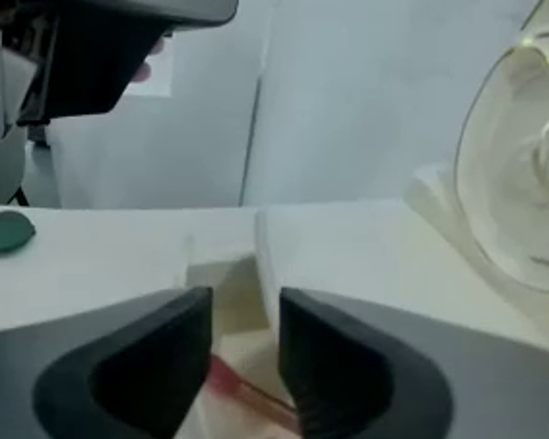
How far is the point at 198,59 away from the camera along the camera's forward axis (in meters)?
0.641

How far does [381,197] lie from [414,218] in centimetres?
14.4

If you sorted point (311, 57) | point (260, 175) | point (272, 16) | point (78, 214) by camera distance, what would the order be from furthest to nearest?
point (260, 175), point (272, 16), point (311, 57), point (78, 214)

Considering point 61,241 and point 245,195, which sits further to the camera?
point 245,195

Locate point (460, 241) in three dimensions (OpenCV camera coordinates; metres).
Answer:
(0.121, 0.019, 0.181)

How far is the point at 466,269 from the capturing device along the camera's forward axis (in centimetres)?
17.5

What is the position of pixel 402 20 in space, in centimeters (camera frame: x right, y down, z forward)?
(15.2, -21.4, 26.8)

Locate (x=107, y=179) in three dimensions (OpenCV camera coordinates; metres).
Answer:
(-0.503, -0.102, 0.798)

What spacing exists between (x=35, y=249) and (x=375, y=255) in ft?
0.896

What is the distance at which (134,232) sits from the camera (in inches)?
10.61

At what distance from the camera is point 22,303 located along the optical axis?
0.592 feet

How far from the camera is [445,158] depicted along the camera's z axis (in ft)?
0.818

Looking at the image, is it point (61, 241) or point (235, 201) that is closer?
point (61, 241)

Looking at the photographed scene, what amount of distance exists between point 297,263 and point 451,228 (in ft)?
0.359

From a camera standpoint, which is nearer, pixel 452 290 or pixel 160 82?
pixel 452 290

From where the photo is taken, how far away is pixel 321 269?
0.531 ft

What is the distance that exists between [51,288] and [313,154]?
1.467 ft

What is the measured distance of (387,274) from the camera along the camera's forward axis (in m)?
0.166

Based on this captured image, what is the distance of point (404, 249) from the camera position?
0.602 ft

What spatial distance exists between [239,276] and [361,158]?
267 mm

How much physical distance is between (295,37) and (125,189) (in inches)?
26.02

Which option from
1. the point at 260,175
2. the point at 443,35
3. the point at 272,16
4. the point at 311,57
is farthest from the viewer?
the point at 260,175

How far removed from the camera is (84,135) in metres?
0.690
